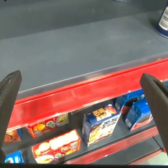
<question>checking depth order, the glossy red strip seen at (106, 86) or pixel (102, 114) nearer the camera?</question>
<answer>the glossy red strip seen at (106, 86)</answer>
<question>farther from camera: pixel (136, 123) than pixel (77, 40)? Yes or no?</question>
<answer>yes</answer>
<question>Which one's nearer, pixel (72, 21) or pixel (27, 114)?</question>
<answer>pixel (27, 114)</answer>
